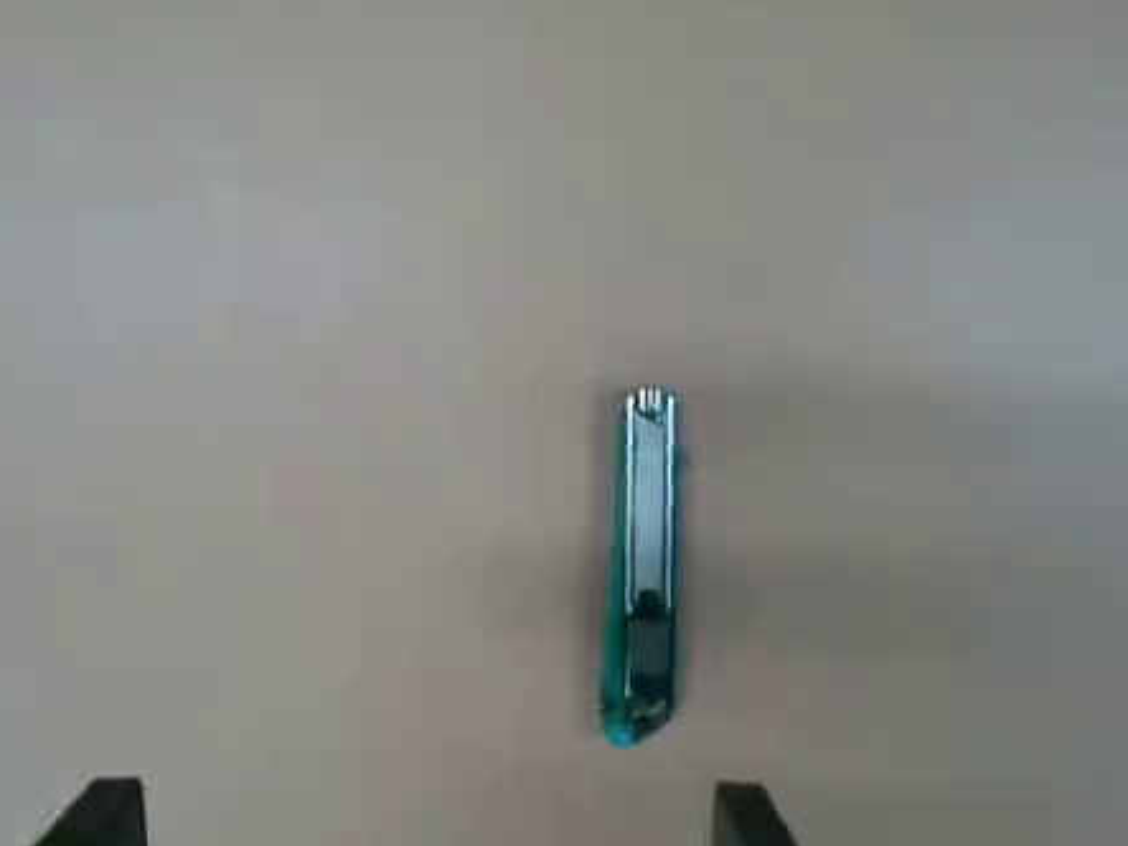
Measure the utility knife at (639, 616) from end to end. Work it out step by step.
Real span ≈ 16.9 cm
Endpoints: (637, 743), (645, 387)
Apparent span = √((645 - 637)² + (743 - 387)²) = 356 px
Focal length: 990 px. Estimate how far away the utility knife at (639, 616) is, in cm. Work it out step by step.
Distance = focal length · real span / apparent span = 990 · 16.9 / 356 = 47.0 cm
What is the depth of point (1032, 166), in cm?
43.9
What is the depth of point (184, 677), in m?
0.487
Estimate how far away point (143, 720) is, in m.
0.492
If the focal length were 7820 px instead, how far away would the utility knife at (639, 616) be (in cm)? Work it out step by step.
Distance = focal length · real span / apparent span = 7820 · 16.9 / 356 = 371.2 cm
